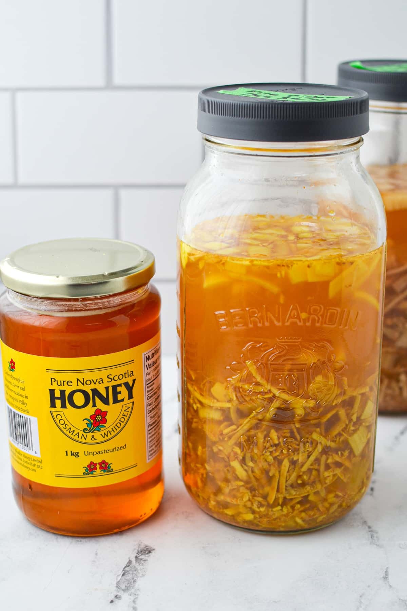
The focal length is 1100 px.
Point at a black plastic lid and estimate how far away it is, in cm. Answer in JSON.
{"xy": [282, 112], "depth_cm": 55.0}
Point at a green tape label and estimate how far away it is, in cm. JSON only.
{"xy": [282, 95], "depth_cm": 58.6}
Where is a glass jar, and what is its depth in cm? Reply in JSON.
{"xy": [281, 307], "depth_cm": 58.7}
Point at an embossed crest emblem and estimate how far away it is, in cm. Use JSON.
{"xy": [288, 376], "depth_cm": 59.7}
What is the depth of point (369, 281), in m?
0.61
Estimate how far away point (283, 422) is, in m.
0.60
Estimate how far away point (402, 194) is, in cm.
70.8
